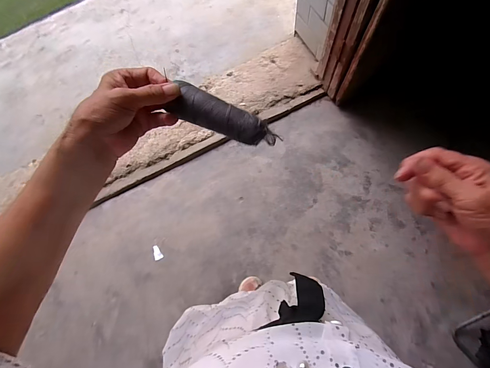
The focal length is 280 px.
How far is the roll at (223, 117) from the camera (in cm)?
30.9
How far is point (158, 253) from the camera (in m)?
1.22
